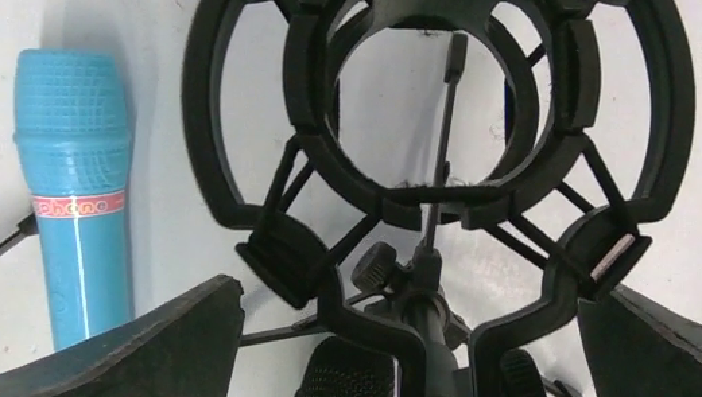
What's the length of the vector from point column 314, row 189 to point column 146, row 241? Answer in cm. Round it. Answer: 9
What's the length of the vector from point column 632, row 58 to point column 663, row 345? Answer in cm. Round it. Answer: 22
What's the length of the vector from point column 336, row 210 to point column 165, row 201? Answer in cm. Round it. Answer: 8
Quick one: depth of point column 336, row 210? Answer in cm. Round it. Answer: 29
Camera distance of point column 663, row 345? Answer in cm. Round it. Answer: 9
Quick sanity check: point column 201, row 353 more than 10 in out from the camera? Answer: no
